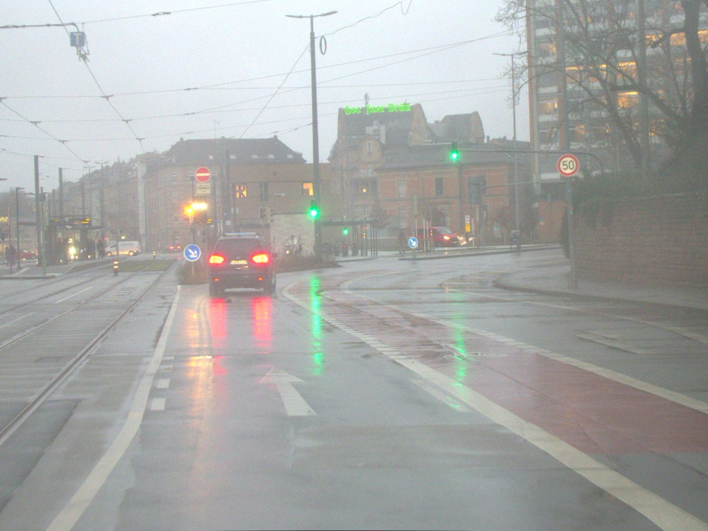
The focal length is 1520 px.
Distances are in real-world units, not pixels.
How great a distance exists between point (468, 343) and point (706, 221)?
24.2ft

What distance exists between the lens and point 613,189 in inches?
1964

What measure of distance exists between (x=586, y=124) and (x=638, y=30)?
280cm

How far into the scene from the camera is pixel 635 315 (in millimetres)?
40855

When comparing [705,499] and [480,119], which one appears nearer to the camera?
[705,499]

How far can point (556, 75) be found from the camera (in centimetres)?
4089

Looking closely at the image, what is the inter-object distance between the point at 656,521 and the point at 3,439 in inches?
218

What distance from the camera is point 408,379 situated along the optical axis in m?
15.8

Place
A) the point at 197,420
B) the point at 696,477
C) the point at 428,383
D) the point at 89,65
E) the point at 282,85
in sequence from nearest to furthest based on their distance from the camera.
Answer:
the point at 696,477 < the point at 428,383 < the point at 89,65 < the point at 197,420 < the point at 282,85

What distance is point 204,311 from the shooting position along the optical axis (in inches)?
2168

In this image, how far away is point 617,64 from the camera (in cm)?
4059

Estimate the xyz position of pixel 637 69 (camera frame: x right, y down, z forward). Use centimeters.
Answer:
(756, -520, 4053)

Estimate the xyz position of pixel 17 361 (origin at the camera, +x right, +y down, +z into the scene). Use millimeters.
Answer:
(-4228, 1199, 18983)

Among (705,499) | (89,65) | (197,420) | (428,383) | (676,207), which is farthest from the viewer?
(197,420)

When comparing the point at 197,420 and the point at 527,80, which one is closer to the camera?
the point at 527,80

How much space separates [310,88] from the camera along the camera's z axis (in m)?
59.3

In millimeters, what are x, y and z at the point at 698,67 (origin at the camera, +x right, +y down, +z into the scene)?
(9103, -5186, 40216)

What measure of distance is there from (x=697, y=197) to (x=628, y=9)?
5.47m

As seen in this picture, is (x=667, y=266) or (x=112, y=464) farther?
(x=667, y=266)

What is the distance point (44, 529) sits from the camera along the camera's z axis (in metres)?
7.94

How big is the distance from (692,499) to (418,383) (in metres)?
6.85

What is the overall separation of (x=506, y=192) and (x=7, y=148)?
14986mm

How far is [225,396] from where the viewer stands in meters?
59.5
